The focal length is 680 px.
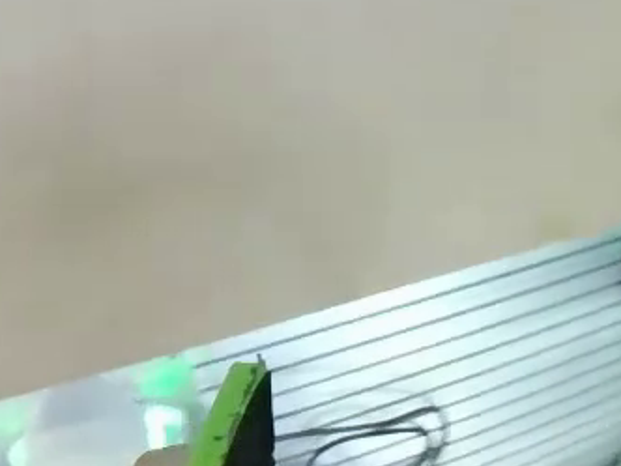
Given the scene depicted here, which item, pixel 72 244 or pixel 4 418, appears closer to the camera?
pixel 72 244

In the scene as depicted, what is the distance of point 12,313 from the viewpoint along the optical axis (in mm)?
431

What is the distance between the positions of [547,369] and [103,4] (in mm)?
635

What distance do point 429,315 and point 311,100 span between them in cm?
33.7

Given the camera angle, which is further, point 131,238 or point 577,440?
point 577,440

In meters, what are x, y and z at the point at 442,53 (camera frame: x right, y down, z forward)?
(0.083, -0.117, 0.423)

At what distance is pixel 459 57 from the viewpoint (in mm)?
427

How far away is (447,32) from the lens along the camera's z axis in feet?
1.373

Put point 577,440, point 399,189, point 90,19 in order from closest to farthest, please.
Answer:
point 90,19 < point 399,189 < point 577,440

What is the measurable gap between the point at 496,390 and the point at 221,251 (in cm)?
44.4

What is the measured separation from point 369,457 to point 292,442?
0.325 feet

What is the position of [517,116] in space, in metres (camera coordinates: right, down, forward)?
(0.143, -0.082, 0.454)

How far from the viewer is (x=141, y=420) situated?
60.4 cm

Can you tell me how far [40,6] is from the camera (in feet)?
1.181

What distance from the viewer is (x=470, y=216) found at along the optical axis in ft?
1.576

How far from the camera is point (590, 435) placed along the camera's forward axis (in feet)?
2.740

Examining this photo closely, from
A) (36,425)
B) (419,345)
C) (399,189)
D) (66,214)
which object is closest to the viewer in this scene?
(66,214)

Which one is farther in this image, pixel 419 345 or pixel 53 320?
pixel 419 345

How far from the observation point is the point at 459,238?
0.485 metres

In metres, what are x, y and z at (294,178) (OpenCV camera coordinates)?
(-0.011, -0.035, 0.439)

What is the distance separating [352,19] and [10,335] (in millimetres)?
309

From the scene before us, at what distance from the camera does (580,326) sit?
2.460ft

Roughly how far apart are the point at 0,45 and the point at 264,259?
8.64 inches
